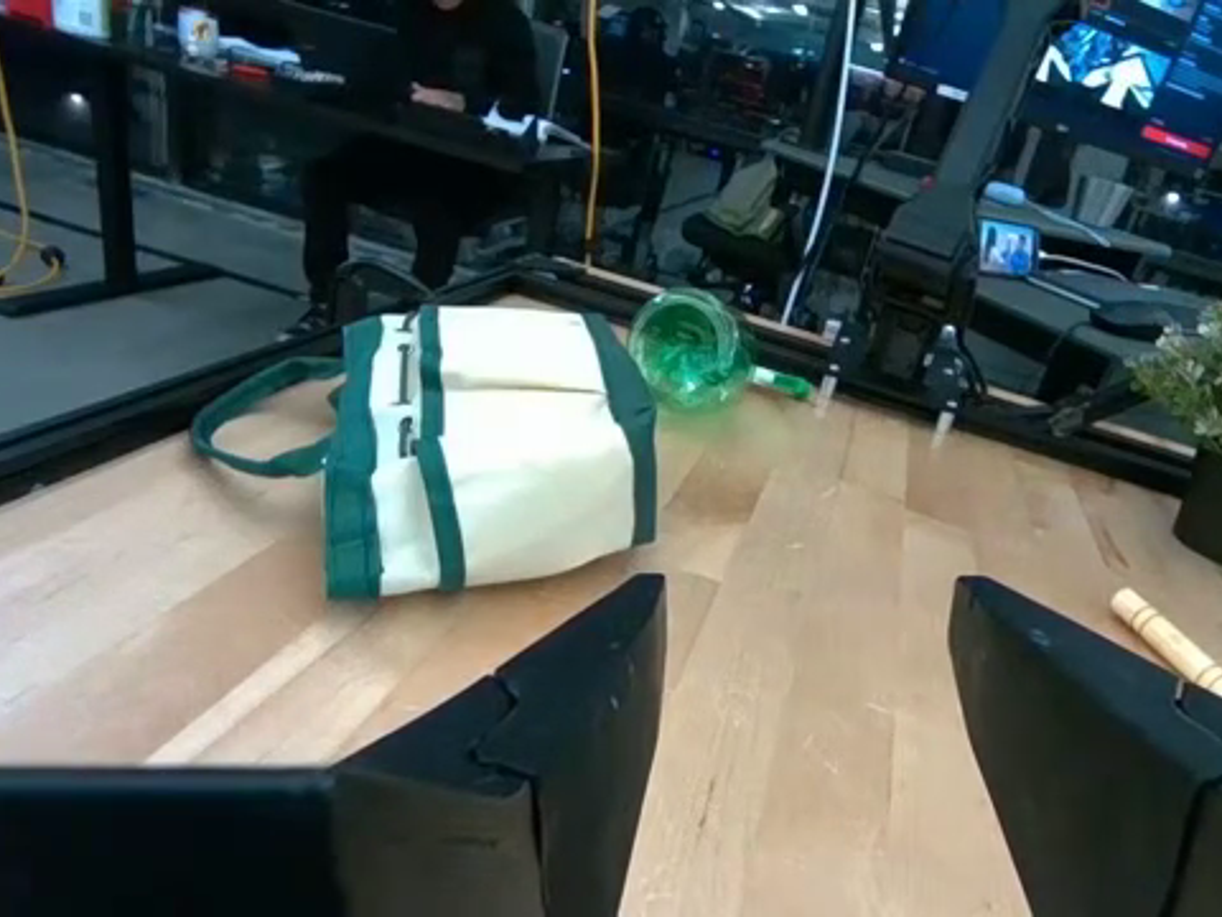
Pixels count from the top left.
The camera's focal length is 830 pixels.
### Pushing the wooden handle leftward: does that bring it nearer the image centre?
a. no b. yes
b

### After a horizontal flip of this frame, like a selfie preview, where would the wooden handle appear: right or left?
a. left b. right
a

